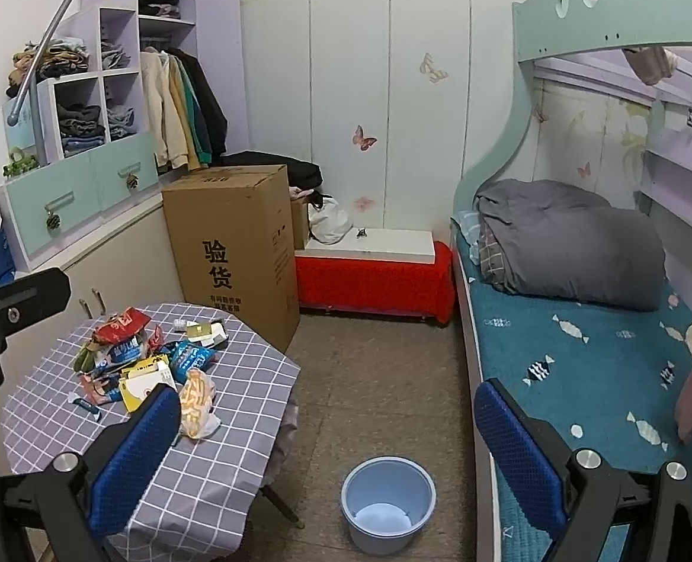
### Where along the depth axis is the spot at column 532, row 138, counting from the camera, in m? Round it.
About 1.62 meters

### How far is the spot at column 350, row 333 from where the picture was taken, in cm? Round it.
About 185 centimeters

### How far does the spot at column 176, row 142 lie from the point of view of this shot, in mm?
About 1391 millimeters

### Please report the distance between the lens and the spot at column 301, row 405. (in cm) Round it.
About 143 centimeters

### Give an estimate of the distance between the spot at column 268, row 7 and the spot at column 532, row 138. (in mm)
About 1536 millimeters

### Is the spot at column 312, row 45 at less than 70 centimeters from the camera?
No

